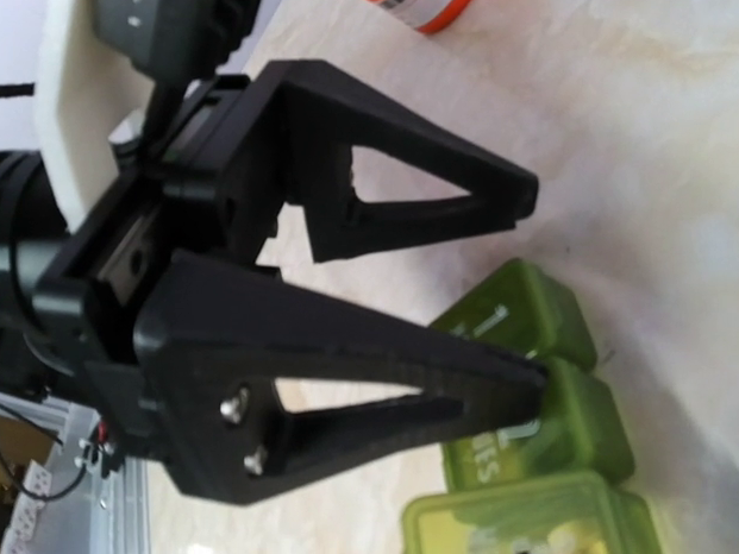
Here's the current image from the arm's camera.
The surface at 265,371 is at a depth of 10.7 centimetres.
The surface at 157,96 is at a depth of 12.8 centimetres.
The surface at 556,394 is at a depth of 12.6 centimetres.
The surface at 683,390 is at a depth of 12.5 centimetres.
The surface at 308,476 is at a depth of 13.5 centimetres.
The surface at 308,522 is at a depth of 22.7 centimetres.
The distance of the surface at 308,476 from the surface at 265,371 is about 4.1 centimetres.
